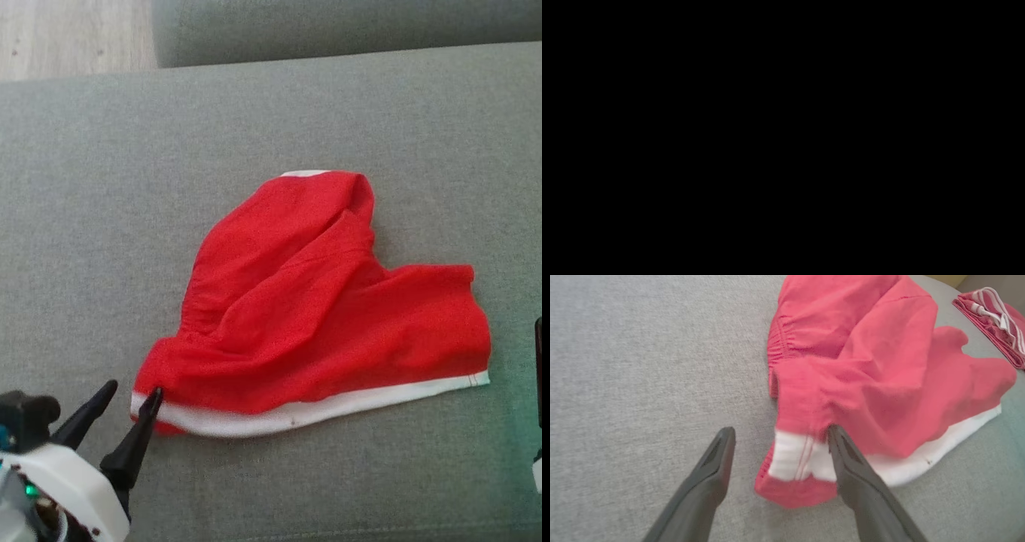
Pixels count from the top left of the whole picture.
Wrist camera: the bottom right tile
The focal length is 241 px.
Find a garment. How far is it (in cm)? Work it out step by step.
Pixel: (873, 353)
Opposite edges: (771, 324), (928, 469)
Size in the image = sqrt((928 - 771)^2 + (469 - 324)^2) = 214 px
Actual size ≈ 16.2 cm
Depth = focal length * actual size / size in the image = 241 * 16.2 / 214 = 18.2 cm
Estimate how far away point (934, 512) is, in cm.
17.8
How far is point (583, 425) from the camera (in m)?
0.123
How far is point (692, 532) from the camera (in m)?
0.063
